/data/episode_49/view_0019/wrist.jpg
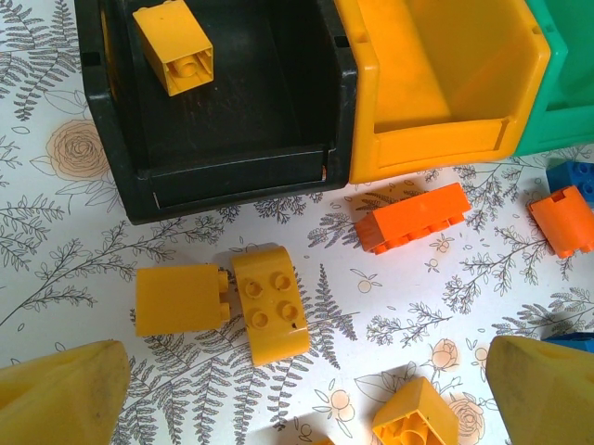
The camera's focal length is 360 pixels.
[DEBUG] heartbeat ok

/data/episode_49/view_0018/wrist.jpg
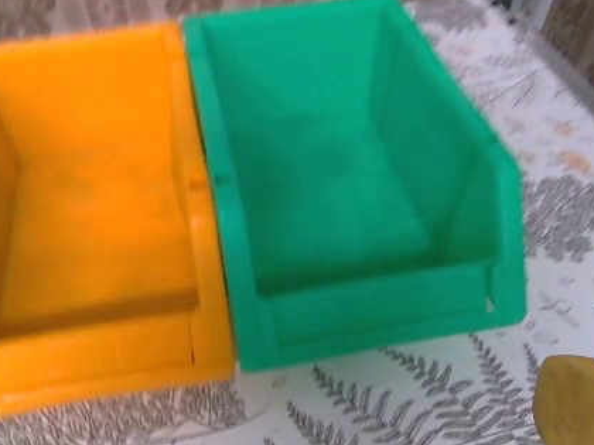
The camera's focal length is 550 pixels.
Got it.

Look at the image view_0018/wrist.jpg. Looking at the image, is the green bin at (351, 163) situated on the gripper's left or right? right
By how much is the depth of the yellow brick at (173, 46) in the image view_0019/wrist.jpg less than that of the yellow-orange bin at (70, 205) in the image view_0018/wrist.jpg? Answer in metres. 0.11 m
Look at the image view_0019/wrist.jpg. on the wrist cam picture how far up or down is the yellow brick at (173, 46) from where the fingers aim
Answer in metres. 0.07 m up
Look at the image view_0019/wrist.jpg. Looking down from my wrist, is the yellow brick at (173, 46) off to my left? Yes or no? yes
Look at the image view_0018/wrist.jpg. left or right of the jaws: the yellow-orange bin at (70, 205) left
